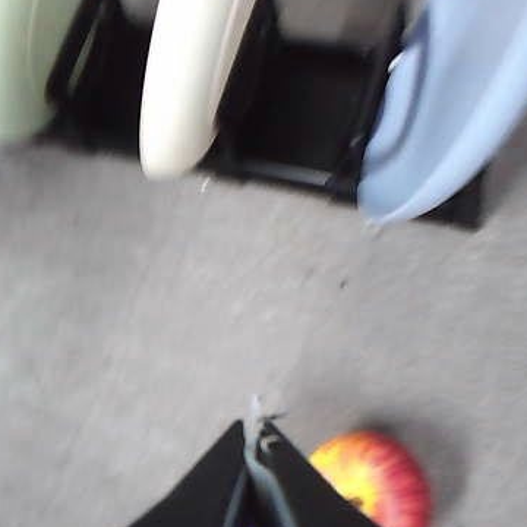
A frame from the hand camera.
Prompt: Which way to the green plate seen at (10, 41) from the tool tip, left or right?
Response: left

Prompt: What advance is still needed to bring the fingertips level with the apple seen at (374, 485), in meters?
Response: 0.167 meters

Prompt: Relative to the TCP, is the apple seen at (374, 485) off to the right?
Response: yes

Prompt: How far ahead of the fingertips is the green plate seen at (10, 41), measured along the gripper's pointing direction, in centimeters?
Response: 31.1 centimeters

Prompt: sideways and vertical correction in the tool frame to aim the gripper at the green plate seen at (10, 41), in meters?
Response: 0.144 meters left, 0.078 meters up

